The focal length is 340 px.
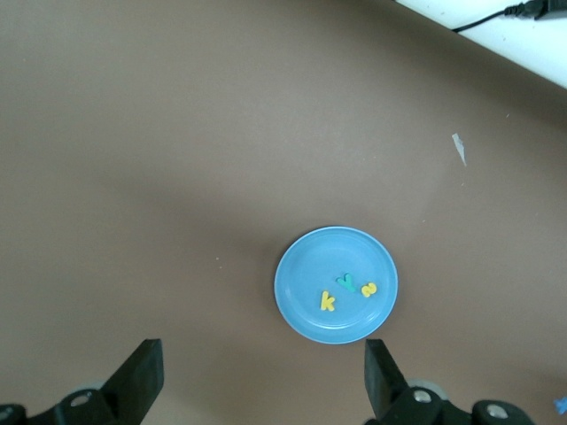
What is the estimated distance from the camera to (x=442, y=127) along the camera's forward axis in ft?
1.780

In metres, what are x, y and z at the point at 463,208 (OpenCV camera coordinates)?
(0.291, -0.013, 0.560)

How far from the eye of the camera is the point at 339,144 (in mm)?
546

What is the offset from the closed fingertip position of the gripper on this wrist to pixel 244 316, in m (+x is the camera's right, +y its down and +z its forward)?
(-0.062, 0.108, 0.420)

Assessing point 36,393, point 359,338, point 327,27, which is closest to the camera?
point 327,27

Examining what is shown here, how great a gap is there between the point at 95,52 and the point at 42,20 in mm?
89

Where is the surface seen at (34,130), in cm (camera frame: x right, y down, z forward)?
(-40.4, -13.8, 54.5)

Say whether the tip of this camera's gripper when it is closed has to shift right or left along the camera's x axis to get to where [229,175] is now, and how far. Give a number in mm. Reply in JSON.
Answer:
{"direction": "left", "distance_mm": 80}

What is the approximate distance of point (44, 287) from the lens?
0.579 m

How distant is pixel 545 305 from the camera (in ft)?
1.907

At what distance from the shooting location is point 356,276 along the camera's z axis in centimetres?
56.9

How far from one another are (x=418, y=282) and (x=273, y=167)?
0.310 metres

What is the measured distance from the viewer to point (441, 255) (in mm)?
570

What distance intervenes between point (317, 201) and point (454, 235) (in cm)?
23.5

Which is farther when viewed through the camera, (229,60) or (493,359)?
(493,359)

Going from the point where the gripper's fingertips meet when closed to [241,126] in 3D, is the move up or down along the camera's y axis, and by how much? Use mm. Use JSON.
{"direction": "up", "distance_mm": 205}

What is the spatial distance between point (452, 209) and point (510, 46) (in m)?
0.259

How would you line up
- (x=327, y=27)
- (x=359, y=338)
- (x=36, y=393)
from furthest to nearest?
(x=36, y=393), (x=359, y=338), (x=327, y=27)

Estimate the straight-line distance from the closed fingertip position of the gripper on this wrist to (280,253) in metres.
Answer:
0.406

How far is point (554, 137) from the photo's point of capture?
0.544 metres

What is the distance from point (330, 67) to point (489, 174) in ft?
1.014

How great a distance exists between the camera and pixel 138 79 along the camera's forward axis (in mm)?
534

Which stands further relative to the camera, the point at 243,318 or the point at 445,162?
the point at 243,318

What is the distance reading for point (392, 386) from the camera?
0.114m

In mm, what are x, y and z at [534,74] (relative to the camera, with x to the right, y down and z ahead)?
(388, -221, 532)

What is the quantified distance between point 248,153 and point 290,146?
6.7 cm
